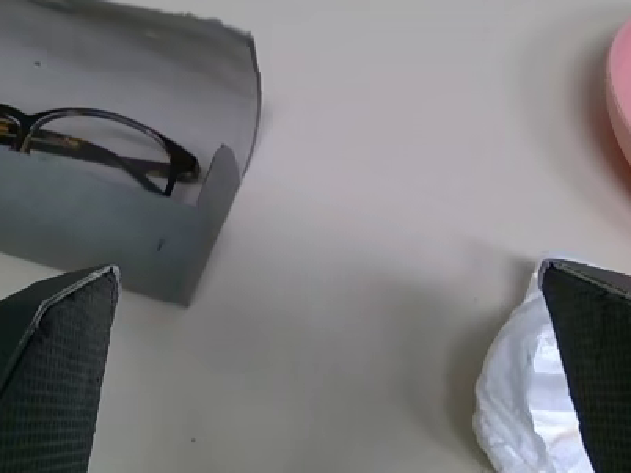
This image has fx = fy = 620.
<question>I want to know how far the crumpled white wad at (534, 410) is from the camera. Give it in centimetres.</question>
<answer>Approximately 18.3 centimetres.</answer>
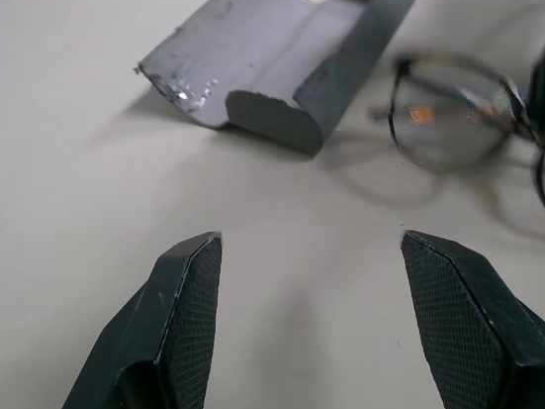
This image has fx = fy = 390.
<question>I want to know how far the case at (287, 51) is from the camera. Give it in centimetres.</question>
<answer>Approximately 28.0 centimetres.</answer>
